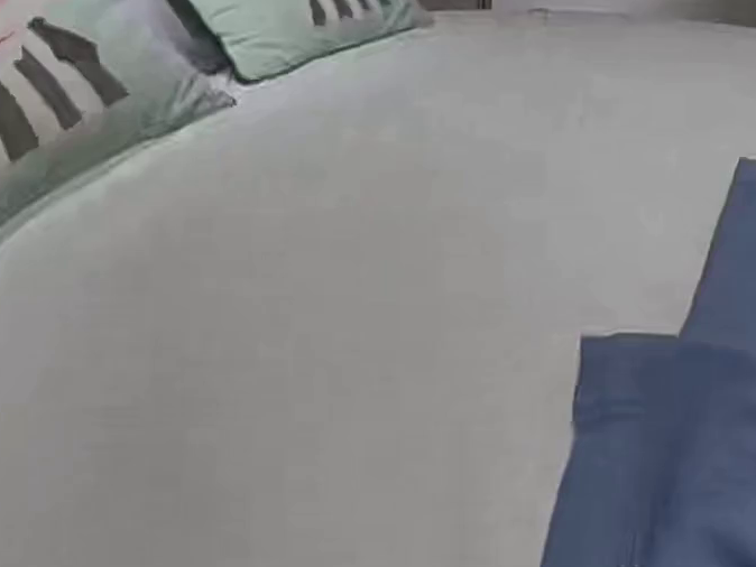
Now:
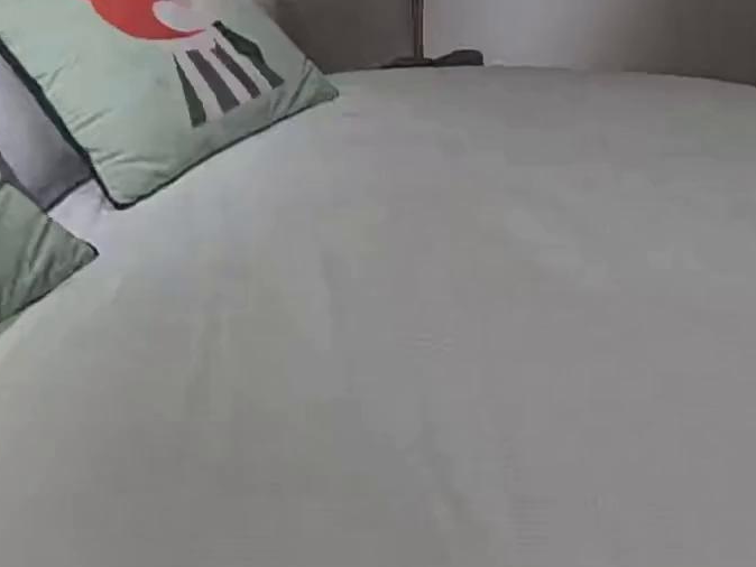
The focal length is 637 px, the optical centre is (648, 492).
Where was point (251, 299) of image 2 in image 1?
[404, 112]
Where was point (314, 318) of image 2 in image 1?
[464, 118]
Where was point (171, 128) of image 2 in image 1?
[296, 24]
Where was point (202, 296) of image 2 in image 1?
[356, 113]
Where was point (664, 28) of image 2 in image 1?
[720, 6]
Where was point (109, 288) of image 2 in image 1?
[259, 117]
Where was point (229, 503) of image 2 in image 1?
[412, 188]
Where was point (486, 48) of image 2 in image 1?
[548, 20]
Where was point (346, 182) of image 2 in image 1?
[465, 64]
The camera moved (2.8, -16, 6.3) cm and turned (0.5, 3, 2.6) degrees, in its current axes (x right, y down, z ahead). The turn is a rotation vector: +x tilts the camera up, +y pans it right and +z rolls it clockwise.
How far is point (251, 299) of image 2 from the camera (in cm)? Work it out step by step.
Same point in image 1: (404, 112)
Lens distortion: too large to triangulate
Depth by eye ~ 34.5 cm
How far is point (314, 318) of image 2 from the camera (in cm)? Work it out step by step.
Same point in image 1: (464, 118)
Lens distortion: too large to triangulate
Depth by eye ~ 33.1 cm
